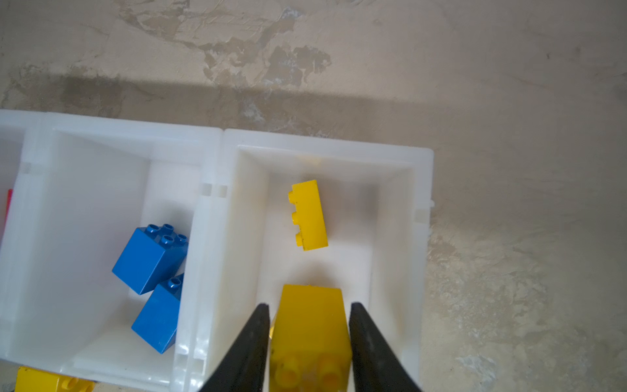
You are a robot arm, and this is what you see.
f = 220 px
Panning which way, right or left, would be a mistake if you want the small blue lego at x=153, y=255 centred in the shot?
right
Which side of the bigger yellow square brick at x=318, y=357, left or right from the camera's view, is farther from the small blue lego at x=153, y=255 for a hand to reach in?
right
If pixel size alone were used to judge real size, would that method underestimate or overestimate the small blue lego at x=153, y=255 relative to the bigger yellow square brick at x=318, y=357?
underestimate
